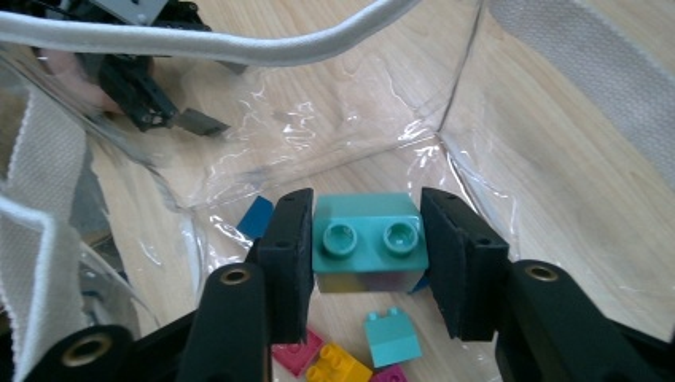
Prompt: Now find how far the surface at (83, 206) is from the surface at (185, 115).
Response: Best guess: 12.9 cm.

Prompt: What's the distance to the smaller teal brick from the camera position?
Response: 22.8 cm or so.

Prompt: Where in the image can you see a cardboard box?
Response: I'd need a view that shows the cardboard box, and this one doesn't.

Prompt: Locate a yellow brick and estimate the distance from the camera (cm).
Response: (338, 365), 22.2 cm

